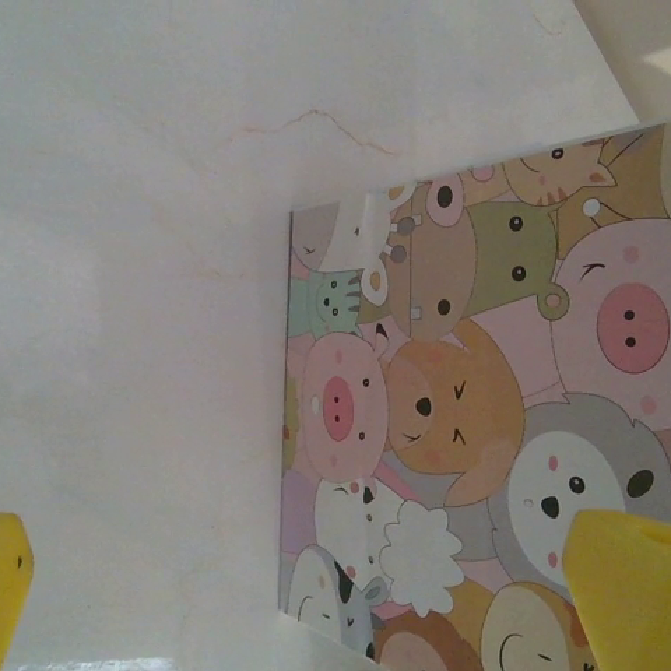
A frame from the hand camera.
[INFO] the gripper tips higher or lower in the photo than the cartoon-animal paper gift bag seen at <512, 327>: lower
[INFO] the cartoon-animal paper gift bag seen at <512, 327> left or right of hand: right
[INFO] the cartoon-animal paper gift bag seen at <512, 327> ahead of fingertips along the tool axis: 10.5 centimeters
